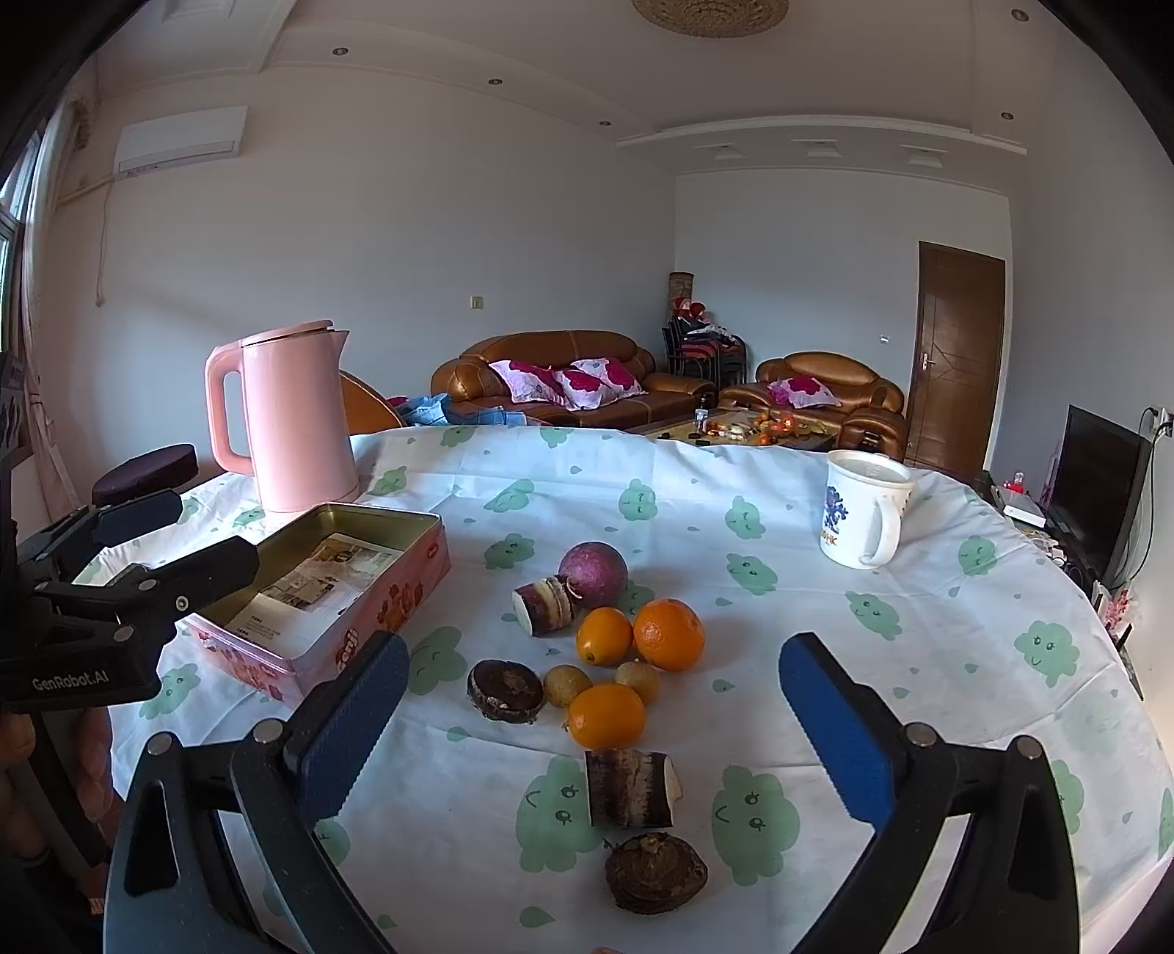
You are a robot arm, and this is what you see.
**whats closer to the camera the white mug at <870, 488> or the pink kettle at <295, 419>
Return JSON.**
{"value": "white mug"}

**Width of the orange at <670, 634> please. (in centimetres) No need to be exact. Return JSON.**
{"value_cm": 4}

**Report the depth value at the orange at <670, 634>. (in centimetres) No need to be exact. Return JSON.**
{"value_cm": 26}

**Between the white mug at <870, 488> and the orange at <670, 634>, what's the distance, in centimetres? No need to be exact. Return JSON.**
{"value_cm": 24}

